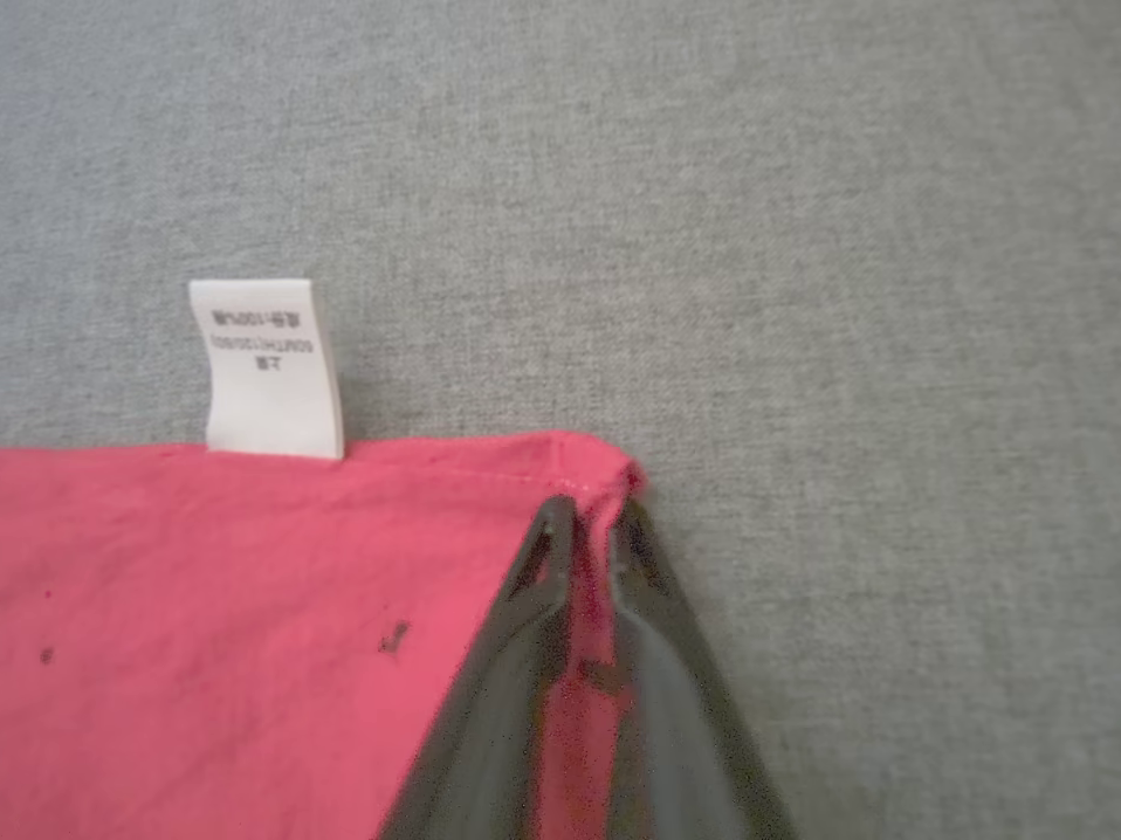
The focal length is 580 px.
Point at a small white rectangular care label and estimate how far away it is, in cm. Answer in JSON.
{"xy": [273, 414], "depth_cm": 10.8}
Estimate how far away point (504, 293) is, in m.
0.117
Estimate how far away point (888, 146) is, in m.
0.112
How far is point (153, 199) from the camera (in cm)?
13.7
